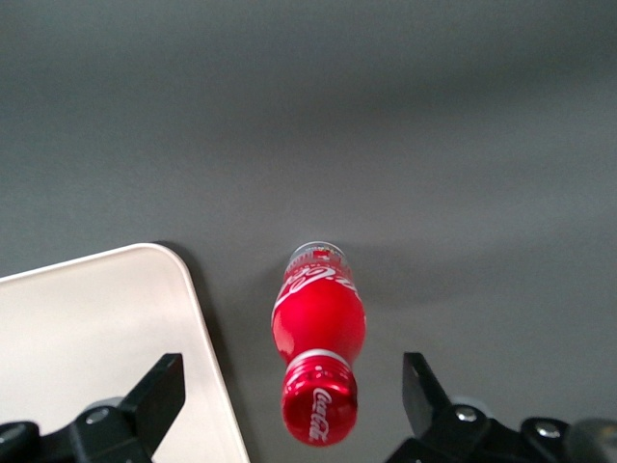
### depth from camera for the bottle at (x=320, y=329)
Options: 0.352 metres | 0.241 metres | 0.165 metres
0.165 metres

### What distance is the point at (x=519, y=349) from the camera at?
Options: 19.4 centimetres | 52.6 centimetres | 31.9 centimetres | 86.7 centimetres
31.9 centimetres

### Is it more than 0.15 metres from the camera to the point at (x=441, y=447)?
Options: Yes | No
No

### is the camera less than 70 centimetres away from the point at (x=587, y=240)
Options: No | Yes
Yes

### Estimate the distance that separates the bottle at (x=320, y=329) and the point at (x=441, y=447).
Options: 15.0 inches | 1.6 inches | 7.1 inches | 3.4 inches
3.4 inches

